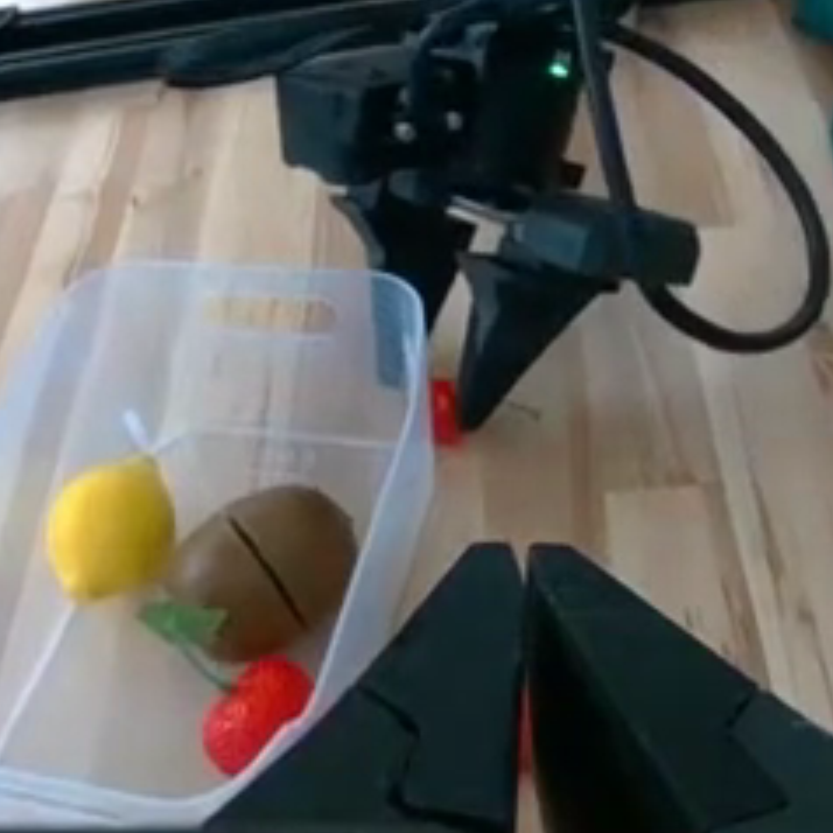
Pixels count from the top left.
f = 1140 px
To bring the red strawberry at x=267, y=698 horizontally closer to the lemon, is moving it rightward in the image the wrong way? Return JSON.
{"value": "yes"}
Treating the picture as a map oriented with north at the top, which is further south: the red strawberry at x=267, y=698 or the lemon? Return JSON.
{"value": "the red strawberry"}
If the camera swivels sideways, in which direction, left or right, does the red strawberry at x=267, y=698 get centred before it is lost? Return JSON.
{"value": "left"}
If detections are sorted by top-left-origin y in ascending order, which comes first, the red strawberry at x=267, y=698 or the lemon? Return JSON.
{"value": "the lemon"}
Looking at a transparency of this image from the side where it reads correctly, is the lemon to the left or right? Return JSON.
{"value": "left"}
